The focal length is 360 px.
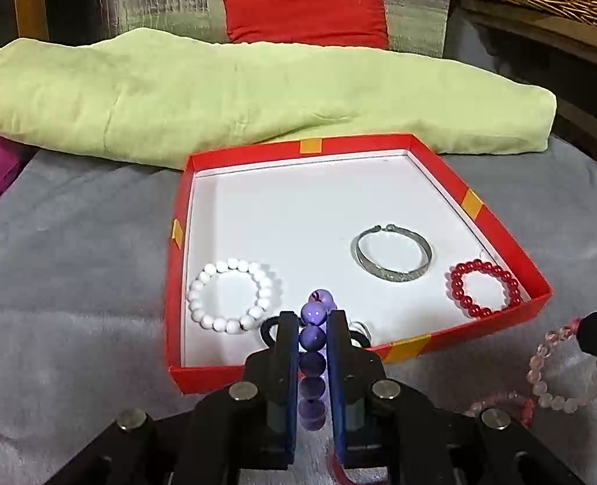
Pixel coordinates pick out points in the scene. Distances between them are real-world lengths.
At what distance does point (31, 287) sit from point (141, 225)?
0.126 metres

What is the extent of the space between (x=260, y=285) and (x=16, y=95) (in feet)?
1.222

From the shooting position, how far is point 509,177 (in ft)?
1.334

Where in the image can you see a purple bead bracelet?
(313, 343)

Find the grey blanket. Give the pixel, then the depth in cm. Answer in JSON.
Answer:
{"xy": [45, 296], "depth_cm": 24.8}

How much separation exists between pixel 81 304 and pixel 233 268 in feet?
0.429

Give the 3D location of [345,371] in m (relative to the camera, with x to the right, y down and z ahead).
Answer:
(0.012, 0.034, 0.088)

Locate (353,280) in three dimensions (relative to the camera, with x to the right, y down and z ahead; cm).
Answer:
(4.1, 2.8, 26.4)

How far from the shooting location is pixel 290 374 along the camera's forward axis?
9.1 centimetres

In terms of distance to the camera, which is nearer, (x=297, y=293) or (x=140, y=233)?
(x=297, y=293)

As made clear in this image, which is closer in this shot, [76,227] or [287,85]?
[76,227]

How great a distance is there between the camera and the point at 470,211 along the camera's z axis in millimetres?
312

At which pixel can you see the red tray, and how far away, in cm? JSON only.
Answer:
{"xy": [486, 224], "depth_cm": 29.1}

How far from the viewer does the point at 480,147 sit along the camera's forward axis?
0.434 metres

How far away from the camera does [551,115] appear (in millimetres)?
425

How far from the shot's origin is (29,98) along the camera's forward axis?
307 millimetres

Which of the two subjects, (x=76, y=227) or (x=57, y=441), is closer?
(x=57, y=441)

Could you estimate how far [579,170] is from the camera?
437mm

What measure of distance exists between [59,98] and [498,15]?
929 mm

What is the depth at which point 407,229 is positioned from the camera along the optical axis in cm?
30.0
